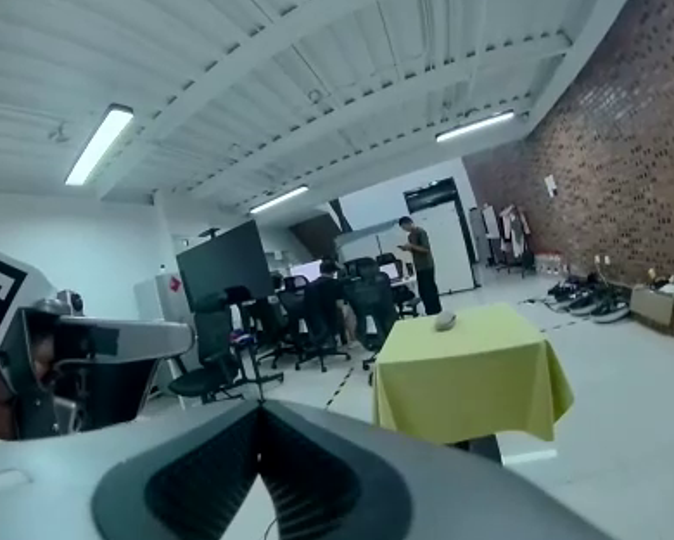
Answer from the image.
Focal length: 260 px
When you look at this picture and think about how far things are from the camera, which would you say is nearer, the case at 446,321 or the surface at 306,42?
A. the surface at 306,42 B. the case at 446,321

B

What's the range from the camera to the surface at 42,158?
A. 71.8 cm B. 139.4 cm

B

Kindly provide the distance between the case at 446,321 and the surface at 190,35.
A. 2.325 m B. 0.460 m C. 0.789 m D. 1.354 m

A

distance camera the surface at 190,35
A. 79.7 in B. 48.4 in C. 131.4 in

B

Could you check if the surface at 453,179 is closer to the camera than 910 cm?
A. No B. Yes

B

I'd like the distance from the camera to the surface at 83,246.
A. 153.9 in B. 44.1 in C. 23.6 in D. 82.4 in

D

